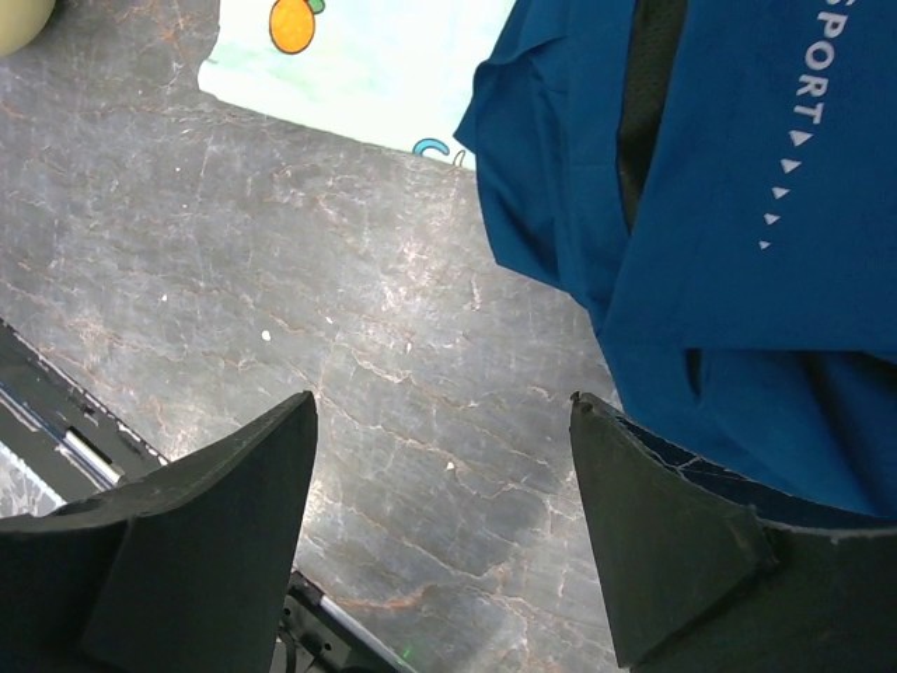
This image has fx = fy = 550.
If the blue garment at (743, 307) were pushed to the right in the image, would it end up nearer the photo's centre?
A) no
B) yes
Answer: A
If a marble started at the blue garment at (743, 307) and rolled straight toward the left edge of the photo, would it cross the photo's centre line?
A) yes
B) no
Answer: A
